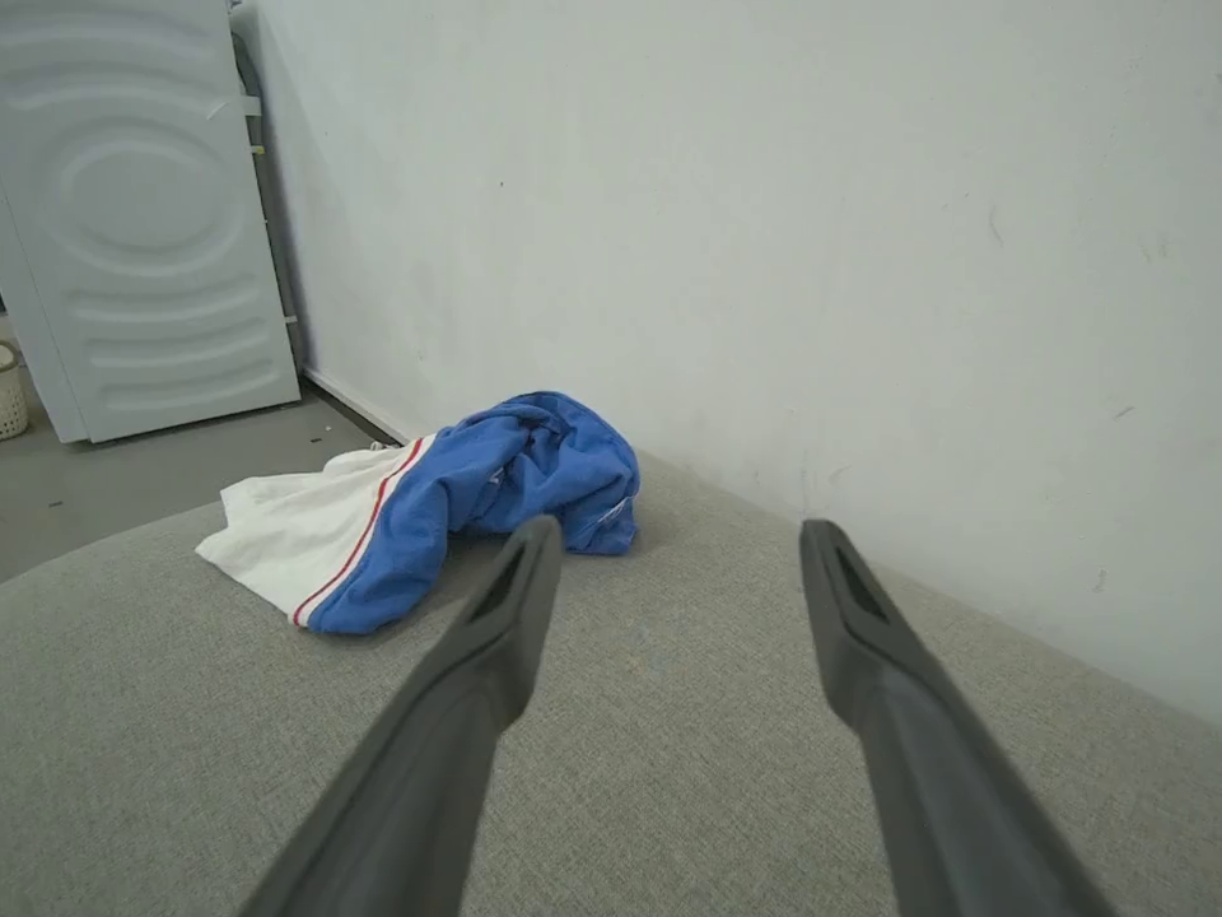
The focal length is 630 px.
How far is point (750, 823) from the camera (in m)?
0.244
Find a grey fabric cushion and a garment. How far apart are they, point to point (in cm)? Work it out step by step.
Grey fabric cushion: pixel (122, 727), depth ≈ 28.2 cm
Garment: pixel (332, 543), depth ≈ 38.3 cm
Offset across the image ≈ 8.5 cm
Depth offset = 38.3 - 28.2 = 10.1 cm
Distance = sqrt(offset across the image^2 + depth offset^2) = sqrt(8.5^2 + 10.1^2) = 13.2 cm
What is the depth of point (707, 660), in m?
0.324
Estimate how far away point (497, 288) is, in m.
0.916
